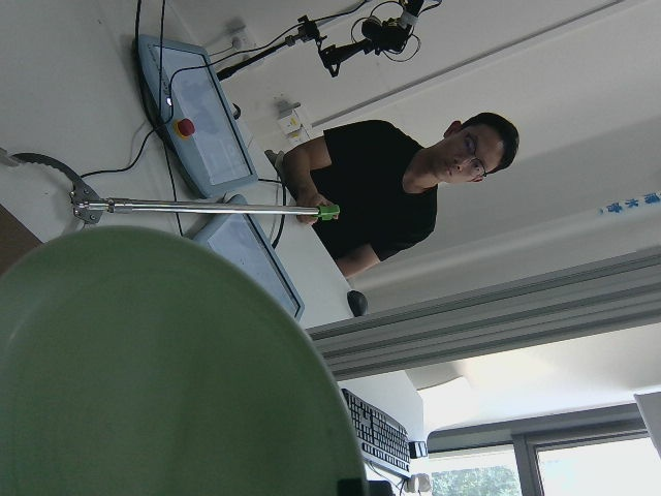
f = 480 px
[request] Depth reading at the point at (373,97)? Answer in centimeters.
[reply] Roughly 223 cm from the viewpoint.
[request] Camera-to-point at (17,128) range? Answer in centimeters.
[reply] The depth is 57 cm.
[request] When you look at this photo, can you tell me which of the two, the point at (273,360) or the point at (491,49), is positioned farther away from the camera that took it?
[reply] The point at (491,49) is the more distant one.
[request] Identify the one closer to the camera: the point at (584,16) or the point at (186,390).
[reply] The point at (186,390) is the nearer one.
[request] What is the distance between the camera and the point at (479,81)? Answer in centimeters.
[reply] The depth is 209 cm.
